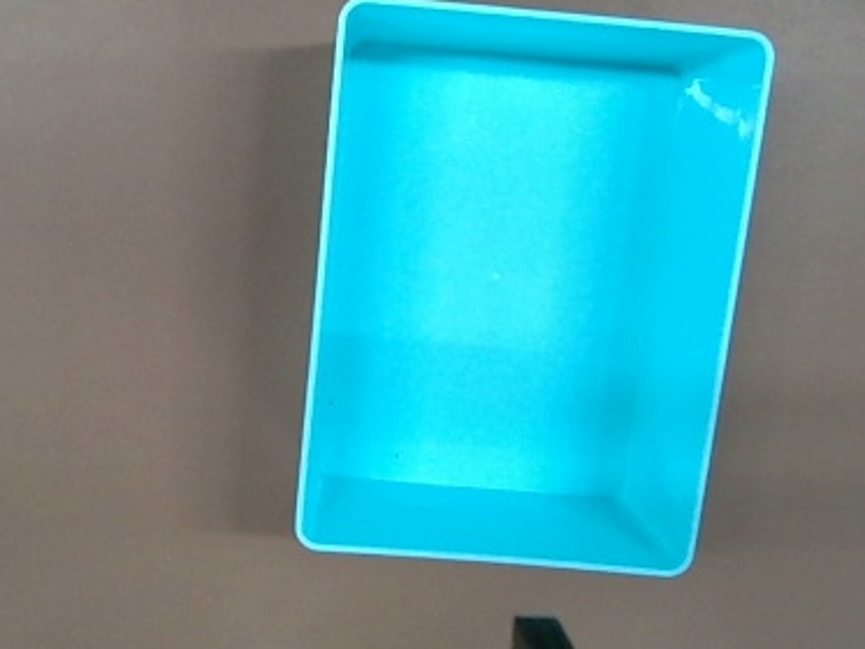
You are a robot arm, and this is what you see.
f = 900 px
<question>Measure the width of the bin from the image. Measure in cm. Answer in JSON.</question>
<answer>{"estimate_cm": 26.2}</answer>
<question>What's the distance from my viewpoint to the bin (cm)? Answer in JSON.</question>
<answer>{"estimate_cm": 61.4}</answer>
